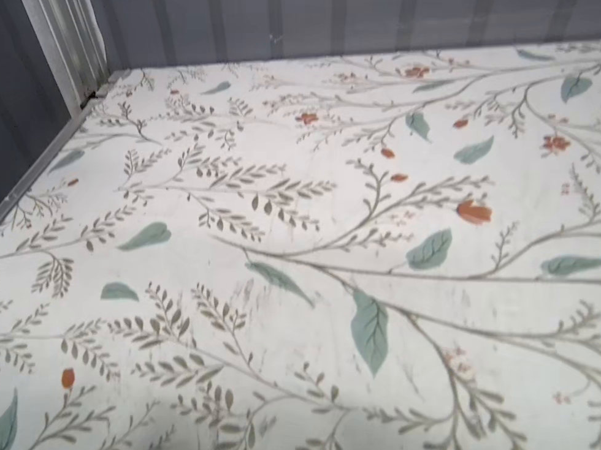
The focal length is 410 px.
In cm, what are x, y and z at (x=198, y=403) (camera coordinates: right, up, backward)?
(-4.2, -6.8, -15.9)

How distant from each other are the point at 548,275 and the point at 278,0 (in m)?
0.311

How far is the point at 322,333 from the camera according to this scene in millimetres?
184

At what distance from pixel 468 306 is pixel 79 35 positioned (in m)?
0.418

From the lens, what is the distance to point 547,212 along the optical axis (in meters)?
0.234

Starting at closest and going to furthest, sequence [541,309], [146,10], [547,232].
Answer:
[541,309]
[547,232]
[146,10]

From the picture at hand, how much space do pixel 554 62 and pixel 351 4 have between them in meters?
0.159

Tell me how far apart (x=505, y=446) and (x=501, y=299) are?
6.2cm

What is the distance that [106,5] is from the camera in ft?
1.324

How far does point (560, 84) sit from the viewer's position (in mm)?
318

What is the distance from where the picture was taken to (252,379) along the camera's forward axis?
16.7 centimetres

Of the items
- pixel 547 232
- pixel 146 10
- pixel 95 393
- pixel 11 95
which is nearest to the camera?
pixel 95 393

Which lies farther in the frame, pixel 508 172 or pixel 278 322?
pixel 508 172

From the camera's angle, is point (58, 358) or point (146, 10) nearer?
point (58, 358)

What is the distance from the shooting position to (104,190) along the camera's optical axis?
0.261 m

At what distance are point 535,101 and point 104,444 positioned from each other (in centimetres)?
31.0

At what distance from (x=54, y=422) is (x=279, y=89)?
10.78 inches

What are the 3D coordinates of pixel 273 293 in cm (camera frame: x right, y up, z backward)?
(-1.4, -3.2, -20.0)

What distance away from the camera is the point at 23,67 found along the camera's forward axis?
35.7 cm

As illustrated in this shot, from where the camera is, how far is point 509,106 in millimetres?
303

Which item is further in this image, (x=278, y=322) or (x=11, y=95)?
(x=11, y=95)

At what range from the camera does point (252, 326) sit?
0.186m

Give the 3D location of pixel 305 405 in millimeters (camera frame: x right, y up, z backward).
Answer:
(1, -66, -161)
